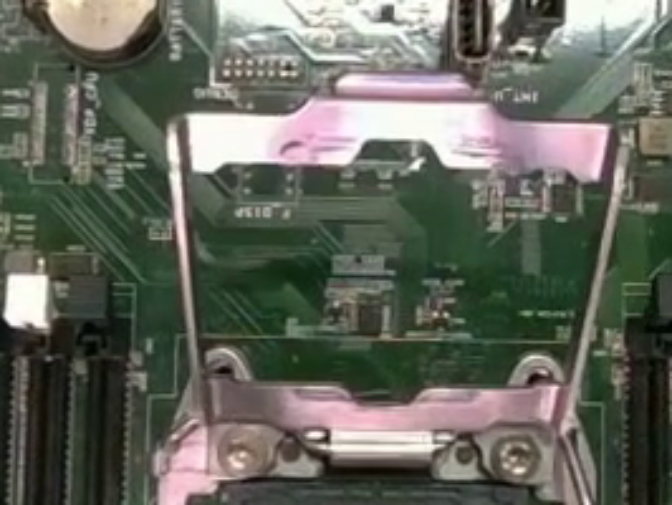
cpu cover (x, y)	<390, 119>
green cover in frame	False
